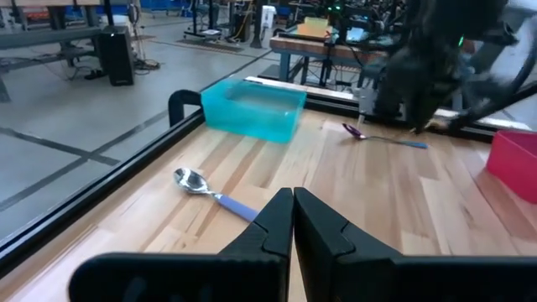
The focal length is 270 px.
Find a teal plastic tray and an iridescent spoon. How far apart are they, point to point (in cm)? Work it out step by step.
Teal plastic tray: at (252, 109), depth ~ 49.1 cm
Iridescent spoon: at (190, 180), depth ~ 36.9 cm
Offset in the image plane ~ 13.9 cm
Depth offset = 49.1 - 36.9 = 12.2 cm
Straight-line distance = sqrt(offset in the image plane**2 + depth offset**2) = sqrt(13.9**2 + 12.2**2) = 18.5 cm
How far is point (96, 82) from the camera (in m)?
3.098
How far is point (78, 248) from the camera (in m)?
0.278
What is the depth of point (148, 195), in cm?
35.6
